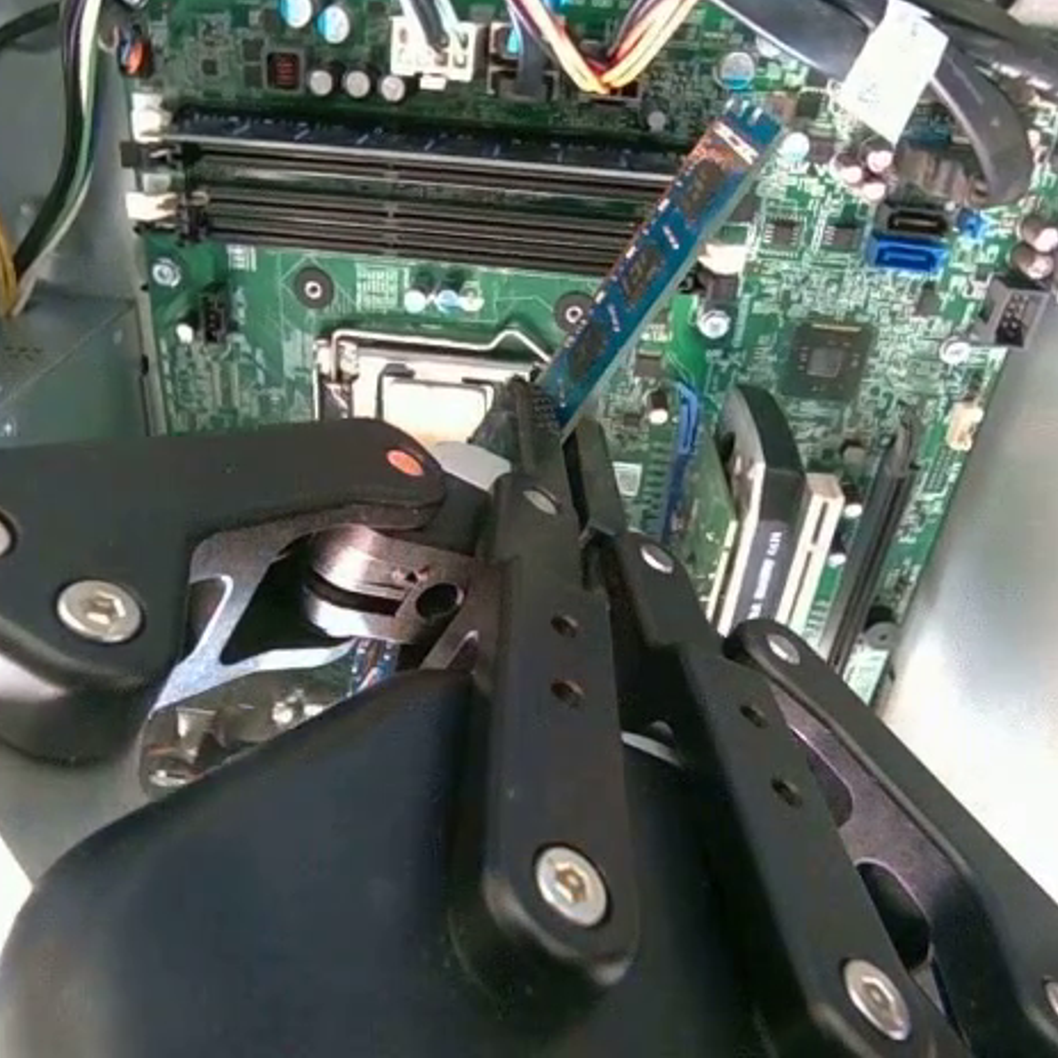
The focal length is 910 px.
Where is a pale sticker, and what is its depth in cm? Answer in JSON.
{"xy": [892, 69], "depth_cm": 15.5}
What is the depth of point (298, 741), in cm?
7.7
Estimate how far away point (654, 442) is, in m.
0.28
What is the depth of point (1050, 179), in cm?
22.5
